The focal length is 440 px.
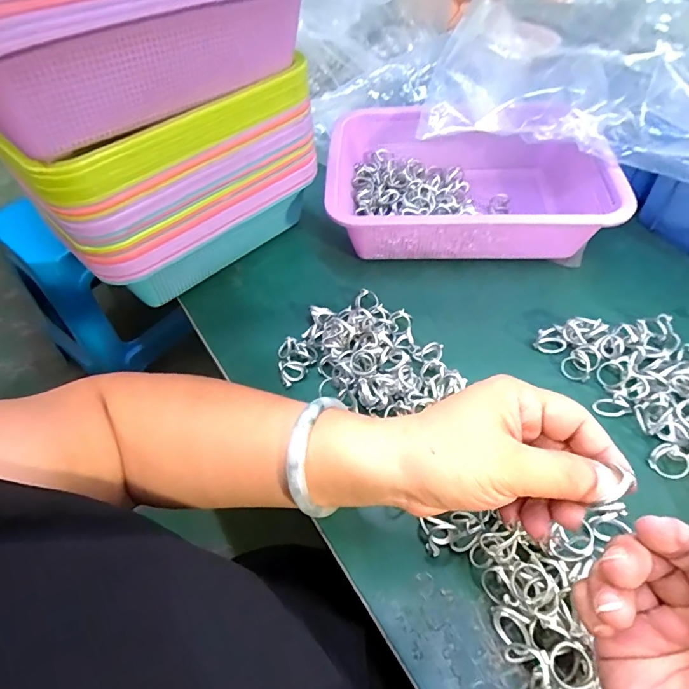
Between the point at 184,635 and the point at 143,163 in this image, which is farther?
the point at 143,163

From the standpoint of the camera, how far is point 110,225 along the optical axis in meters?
0.355

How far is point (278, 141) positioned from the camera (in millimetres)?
423

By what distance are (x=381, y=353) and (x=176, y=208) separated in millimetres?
223

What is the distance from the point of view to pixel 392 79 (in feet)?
1.846

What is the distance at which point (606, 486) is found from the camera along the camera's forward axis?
0.655 feet

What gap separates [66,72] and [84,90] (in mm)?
20

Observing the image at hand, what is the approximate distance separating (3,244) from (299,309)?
806 mm

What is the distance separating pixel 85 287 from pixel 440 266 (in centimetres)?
86.5

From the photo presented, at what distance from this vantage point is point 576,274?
48.0 centimetres

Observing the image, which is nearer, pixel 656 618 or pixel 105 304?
pixel 656 618

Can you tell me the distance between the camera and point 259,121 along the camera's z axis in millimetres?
400

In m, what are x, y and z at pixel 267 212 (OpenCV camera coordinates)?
(-0.083, -0.143, 0.476)

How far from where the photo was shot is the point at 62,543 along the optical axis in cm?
18.0

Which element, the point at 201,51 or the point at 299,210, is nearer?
the point at 201,51

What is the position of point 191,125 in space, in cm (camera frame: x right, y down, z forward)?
(-12.3, -17.6, 35.3)

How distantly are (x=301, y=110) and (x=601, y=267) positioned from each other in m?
0.357

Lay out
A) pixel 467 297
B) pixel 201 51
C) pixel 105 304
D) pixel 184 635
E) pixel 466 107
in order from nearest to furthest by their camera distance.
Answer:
pixel 184 635 → pixel 201 51 → pixel 467 297 → pixel 466 107 → pixel 105 304

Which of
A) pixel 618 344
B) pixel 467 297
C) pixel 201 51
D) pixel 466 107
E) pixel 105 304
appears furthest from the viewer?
pixel 105 304

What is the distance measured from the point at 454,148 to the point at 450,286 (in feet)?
0.726

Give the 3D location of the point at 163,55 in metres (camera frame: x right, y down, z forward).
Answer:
(-0.132, -0.210, 0.320)

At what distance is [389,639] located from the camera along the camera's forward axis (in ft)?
0.929

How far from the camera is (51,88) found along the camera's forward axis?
0.950 ft
